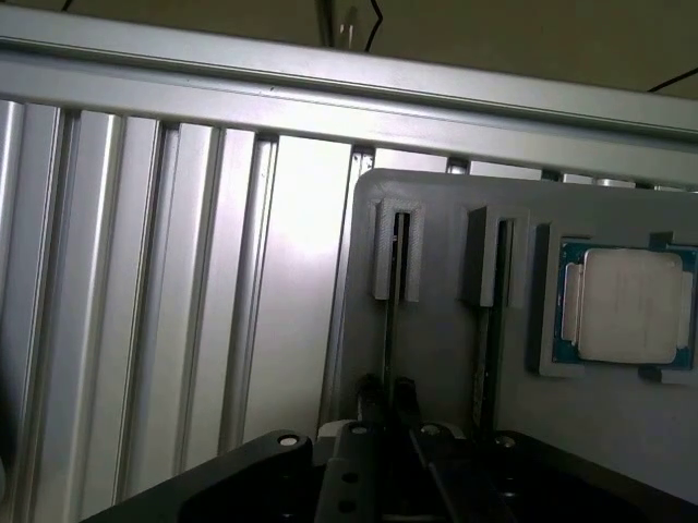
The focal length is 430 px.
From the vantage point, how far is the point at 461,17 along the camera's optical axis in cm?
101.9

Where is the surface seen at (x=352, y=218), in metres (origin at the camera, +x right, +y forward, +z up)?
(0.002, 0.173, 0.019)

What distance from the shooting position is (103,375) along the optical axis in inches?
6.82

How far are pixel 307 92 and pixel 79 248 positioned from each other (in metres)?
0.11

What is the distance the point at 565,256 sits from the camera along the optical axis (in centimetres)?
16.2

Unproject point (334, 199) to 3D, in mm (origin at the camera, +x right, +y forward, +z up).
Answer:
(-6, 176, 27)

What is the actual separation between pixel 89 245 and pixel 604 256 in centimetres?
20.0

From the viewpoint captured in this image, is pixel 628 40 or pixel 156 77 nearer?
pixel 156 77

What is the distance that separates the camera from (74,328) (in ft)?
0.56

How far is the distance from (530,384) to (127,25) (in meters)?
0.22

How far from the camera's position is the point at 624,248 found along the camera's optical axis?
159 millimetres

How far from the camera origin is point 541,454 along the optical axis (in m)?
0.09

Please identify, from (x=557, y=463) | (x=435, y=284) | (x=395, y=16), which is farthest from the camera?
(x=395, y=16)

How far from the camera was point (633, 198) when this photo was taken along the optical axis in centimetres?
17.2

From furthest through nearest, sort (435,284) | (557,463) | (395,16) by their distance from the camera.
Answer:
(395,16) → (435,284) → (557,463)

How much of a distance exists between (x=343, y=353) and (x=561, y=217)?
10.2cm

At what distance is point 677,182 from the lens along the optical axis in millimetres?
178

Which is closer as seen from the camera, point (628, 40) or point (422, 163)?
point (422, 163)

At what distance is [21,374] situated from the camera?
170mm

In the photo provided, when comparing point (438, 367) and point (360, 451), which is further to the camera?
point (438, 367)

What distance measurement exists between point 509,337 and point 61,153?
195 mm

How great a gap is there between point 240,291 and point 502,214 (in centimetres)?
10.6

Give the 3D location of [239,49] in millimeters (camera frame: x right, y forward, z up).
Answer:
(-44, 171, 87)
